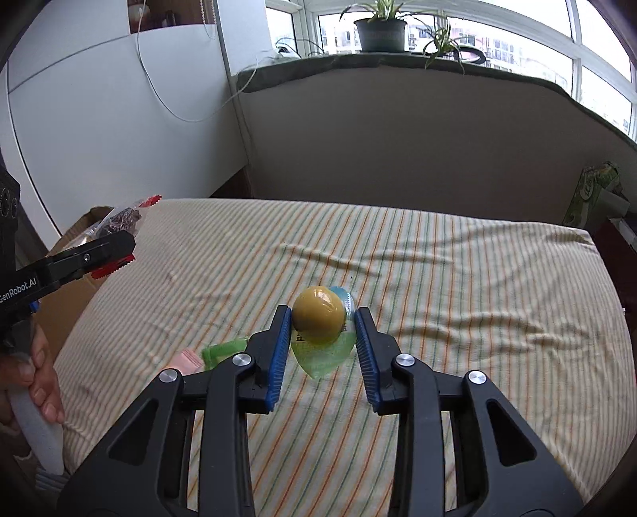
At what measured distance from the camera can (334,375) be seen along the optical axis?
0.143 metres

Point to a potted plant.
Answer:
[380, 29]

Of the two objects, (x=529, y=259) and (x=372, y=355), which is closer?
(x=372, y=355)

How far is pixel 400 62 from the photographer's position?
41.7cm

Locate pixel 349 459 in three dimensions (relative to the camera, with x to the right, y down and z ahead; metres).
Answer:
(0.017, 0.118, 0.101)

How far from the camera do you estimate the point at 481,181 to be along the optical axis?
0.534 meters

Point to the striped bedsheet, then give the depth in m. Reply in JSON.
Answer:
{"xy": [457, 278], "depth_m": 0.183}

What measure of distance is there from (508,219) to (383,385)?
29.49 inches

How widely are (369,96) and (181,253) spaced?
53.3cm

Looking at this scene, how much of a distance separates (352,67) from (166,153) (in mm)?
488

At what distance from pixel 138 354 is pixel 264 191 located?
0.736m

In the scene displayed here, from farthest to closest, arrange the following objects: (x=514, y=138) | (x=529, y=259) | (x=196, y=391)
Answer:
1. (x=514, y=138)
2. (x=529, y=259)
3. (x=196, y=391)

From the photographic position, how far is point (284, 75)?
524mm

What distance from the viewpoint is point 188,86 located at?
0.450 metres

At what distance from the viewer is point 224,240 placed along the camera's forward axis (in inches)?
10.16

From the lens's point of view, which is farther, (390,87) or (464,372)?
(390,87)

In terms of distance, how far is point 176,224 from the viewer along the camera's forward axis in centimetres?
30.3

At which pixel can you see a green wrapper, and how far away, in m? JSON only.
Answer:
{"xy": [223, 351], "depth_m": 0.159}

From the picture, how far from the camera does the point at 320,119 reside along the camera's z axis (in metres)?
0.585

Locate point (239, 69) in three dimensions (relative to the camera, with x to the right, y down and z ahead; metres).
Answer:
(-0.251, -0.570, 0.583)

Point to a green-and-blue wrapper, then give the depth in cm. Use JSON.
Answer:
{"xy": [318, 315], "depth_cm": 10.3}
